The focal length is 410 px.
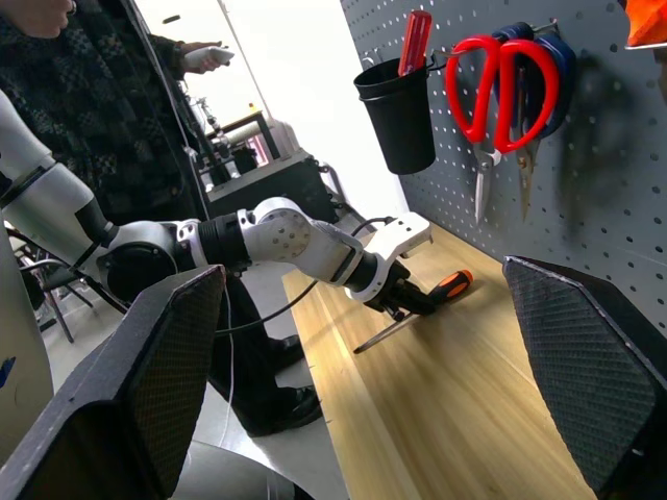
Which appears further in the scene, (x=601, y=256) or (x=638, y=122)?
(x=601, y=256)

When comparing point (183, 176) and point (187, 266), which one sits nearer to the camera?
point (187, 266)

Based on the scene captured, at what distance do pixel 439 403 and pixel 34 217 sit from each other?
0.399 meters

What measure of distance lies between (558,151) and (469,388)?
23.2 cm

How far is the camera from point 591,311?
0.070m

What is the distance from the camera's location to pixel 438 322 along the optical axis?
19.82 inches

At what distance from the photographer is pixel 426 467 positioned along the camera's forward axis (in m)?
0.347

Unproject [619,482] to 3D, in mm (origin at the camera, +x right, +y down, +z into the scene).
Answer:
(47, 38, 67)

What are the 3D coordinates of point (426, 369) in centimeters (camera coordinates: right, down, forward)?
(10.5, 13.0, 44.3)

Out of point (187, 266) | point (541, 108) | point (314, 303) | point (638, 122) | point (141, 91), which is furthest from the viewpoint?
point (141, 91)

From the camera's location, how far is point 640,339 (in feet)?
0.205

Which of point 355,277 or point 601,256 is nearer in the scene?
point 601,256

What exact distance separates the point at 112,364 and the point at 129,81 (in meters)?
0.964

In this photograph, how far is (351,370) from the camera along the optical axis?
48.8 cm

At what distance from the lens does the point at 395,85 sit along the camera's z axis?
428mm

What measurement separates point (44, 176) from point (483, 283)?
19.33 inches

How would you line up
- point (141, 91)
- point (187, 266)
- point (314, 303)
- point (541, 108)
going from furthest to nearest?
point (141, 91)
point (314, 303)
point (187, 266)
point (541, 108)

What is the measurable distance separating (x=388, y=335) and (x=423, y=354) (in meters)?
0.064

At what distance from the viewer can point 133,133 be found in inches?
34.21

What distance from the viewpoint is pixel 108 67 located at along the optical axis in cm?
84.4

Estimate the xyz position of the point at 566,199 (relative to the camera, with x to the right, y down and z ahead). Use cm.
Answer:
(21.1, -4.5, 36.3)

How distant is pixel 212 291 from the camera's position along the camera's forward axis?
0.094 meters

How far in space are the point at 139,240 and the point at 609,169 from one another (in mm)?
389
